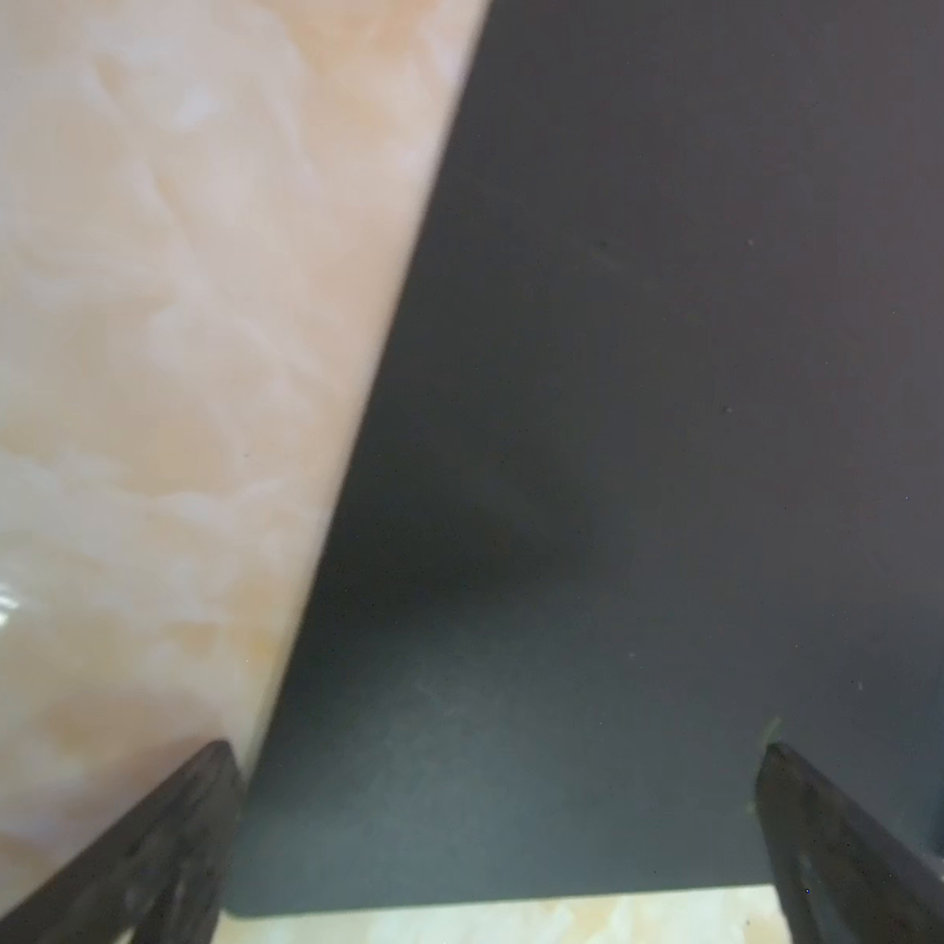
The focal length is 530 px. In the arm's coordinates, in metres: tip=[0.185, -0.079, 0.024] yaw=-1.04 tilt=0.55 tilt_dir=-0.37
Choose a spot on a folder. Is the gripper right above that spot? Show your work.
Folder: pixel (749, 296)
Spot straight below the gripper: (448, 720)
Gap right in the picture ≈ 0.082 m
Gap up in the picture ≈ 0.086 m
Picture right, in the arm's axes = (cos(yaw), sin(yaw)) = (cos(-1.04), sin(-1.04)) = (0.506, -0.862)
Picture up, in the arm's axes = (-sin(yaw), cos(yaw)) = (0.862, 0.506)
Move = gap right * picture right + gap up * picture up = 0.082 * (0.506, -0.862) + 0.086 * (0.862, 0.506) = (0.116, -0.027) m
New position = tip + move = (0.185, -0.079) + (0.116, -0.027) = (0.301, -0.106) m
Distance to move = sqrt(0.116^2 + (-0.027)^2) = 0.119 m
Lined up (within 0.02 m)? 0.119 >= 0.02, so no
